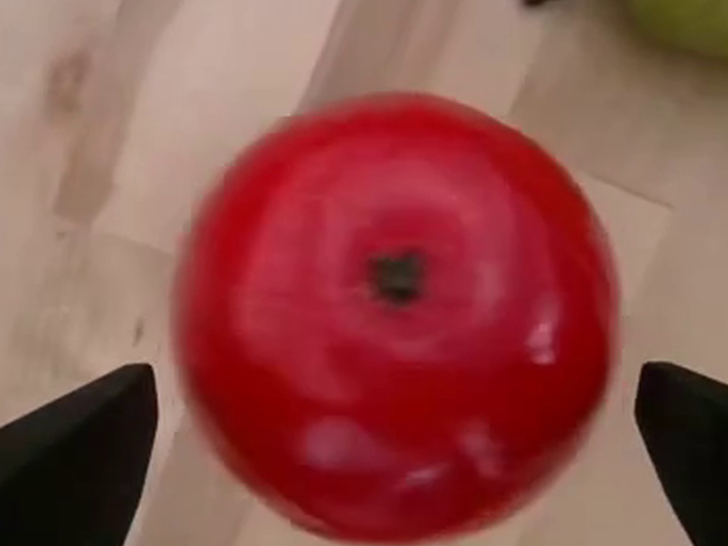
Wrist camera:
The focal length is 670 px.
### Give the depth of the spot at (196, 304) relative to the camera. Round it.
About 10 centimeters.

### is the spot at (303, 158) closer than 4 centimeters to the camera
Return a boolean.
false

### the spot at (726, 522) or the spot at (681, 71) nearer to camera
The spot at (726, 522) is in front.

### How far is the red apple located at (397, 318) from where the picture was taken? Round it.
9 centimeters, roughly.

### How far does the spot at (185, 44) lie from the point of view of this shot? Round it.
The camera is 16 centimeters from the spot at (185, 44).

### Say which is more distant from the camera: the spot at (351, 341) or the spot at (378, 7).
Farther: the spot at (378, 7)

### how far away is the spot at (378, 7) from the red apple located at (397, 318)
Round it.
About 10 centimeters.

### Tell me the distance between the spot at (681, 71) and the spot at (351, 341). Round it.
~13 centimeters

